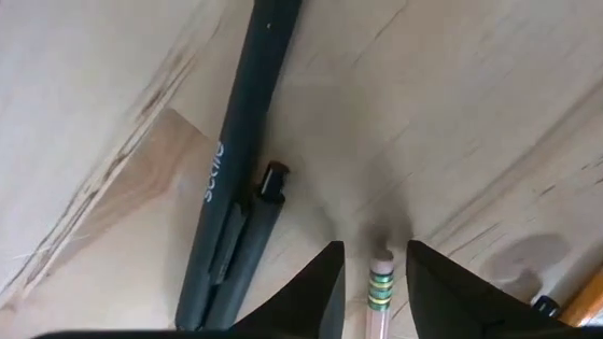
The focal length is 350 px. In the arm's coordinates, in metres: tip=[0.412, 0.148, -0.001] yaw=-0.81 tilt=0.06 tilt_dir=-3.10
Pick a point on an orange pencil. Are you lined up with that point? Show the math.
Orange pencil: pixel (601, 290)
Where the gripper would land: (380, 253)
Gap right in the image ≈ 0.071 m
Gap up in the image ≈ -0.011 m
Image right, in the arm's axes = (cos(yaw), sin(yaw)) = (cos(-0.81), sin(-0.81)) = (0.689, -0.724)
Image up, in the arm's axes = (-sin(yaw), cos(yaw)) = (0.724, 0.689)
Move = gap right × image right + gap up × image up = 0.071 × (0.689, -0.724) + (-0.011) × (0.724, 0.689) = (0.041, -0.059) m
New position = tip + move = (0.412, 0.148) + (0.041, -0.059) = (0.453, 0.089) m
Distance to move = √(0.041² + (-0.059)²) = 0.072 m
Lined up (within 0.02 m)? 0.072 ≥ 0.02, so no
